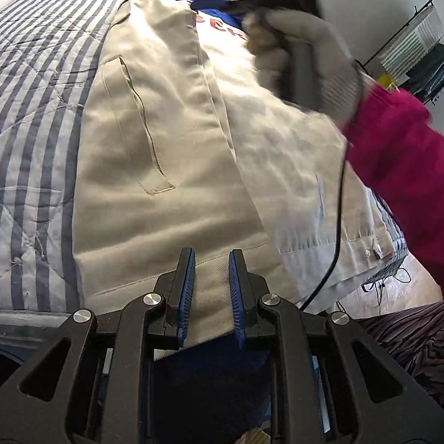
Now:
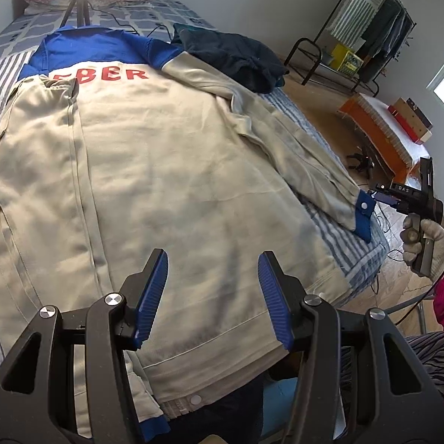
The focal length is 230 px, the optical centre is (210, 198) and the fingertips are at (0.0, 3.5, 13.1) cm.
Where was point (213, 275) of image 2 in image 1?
[313, 195]
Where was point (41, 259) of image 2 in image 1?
[164, 122]
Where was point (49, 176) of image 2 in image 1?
[173, 66]
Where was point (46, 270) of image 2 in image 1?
[168, 134]
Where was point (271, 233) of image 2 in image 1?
[347, 183]
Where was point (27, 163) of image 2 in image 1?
[152, 49]
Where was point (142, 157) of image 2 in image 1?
[255, 89]
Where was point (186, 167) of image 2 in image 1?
[288, 112]
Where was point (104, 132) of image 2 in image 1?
[222, 61]
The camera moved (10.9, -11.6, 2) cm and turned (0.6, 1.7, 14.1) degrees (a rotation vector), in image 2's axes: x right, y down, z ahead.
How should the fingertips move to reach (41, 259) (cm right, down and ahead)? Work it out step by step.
In image 1: (164, 122)
Lens distortion: too large to triangulate
Estimated depth: about 17.9 cm
Right of the camera: about -17.1 cm
Down from the camera: about 6.1 cm
Offset = (right, down, depth) - fingertips = (-17.1, 6.1, 17.9) - (0.0, 3.5, 13.1) = (-17.1, 2.6, 4.8) cm
Between the fingers? no
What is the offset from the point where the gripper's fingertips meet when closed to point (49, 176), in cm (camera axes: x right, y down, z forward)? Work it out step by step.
In image 1: (173, 66)
Lens distortion: too large to triangulate
Estimated depth: about 22.4 cm
Right of the camera: about -19.4 cm
Down from the camera: about -2.7 cm
Offset = (right, down, depth) - fingertips = (-19.4, -2.7, 22.4) - (0.0, 3.5, 13.1) = (-19.4, -6.2, 9.3) cm
Between the fingers? no
